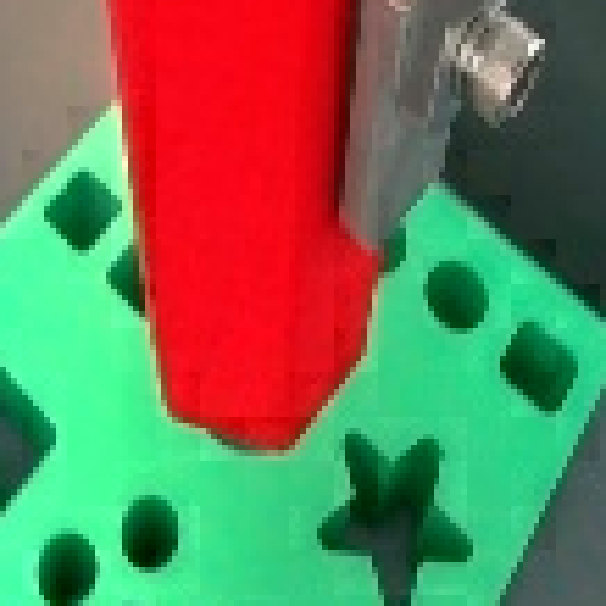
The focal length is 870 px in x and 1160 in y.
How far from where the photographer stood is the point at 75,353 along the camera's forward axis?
348mm

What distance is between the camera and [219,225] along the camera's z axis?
5.52 inches

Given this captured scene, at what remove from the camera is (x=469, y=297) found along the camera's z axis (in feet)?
1.278

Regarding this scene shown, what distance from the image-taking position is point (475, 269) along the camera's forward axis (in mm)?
382

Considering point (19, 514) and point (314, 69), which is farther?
point (19, 514)

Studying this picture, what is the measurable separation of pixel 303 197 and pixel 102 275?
0.244 meters

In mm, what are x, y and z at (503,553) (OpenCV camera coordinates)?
(73, 69, 332)

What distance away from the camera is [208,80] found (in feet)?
0.398

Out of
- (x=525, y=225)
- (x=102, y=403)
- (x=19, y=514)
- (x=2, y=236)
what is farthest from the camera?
(x=525, y=225)

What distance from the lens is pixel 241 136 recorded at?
4.99 inches

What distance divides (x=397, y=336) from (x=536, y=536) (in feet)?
0.308

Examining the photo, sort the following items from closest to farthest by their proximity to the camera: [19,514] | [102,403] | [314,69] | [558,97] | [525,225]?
[314,69] → [19,514] → [102,403] → [558,97] → [525,225]

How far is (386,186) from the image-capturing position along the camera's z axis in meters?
0.131

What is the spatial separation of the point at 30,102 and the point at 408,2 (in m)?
0.389

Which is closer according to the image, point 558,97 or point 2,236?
point 2,236

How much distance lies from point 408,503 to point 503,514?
0.171 feet

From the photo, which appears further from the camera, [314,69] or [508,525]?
[508,525]

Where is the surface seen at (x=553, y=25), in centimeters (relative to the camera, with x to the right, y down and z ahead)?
(10.9, -9.2, 38.6)

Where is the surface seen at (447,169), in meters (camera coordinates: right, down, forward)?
(0.075, -0.053, 0.459)

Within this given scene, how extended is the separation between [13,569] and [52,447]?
0.173ft

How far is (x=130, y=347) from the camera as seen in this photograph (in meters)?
0.351

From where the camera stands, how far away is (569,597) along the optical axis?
1.246 feet

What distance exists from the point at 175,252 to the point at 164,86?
29mm
